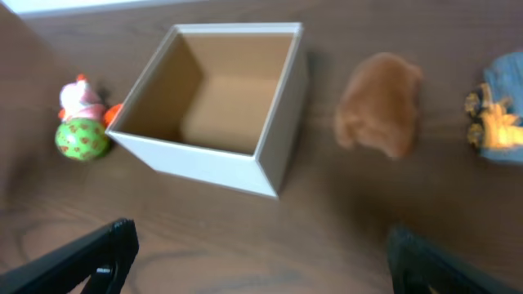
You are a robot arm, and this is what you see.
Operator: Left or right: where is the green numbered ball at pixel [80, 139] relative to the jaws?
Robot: Left.
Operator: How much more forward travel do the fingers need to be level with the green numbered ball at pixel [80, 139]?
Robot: 27.5 cm.
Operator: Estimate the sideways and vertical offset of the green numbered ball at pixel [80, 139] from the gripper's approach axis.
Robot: 25.9 cm left, 7.7 cm down.
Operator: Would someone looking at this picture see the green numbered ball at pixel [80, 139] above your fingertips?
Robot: Yes.
